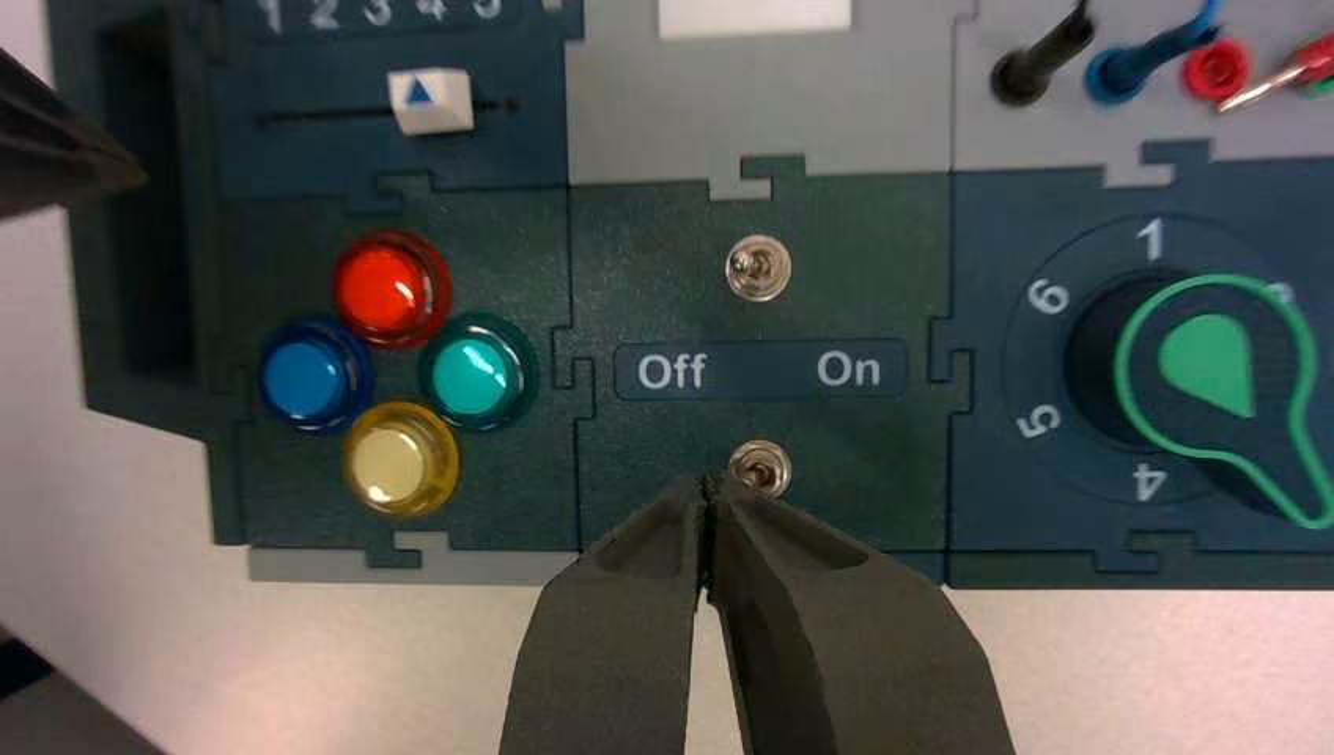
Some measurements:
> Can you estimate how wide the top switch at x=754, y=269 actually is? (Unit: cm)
1.7 cm.
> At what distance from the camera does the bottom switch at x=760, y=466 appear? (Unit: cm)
17.7 cm.
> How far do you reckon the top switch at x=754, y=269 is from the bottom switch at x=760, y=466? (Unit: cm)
5.2 cm.
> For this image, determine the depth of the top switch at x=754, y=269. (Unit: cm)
17.4 cm.
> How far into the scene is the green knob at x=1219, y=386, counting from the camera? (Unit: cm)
14.7 cm.
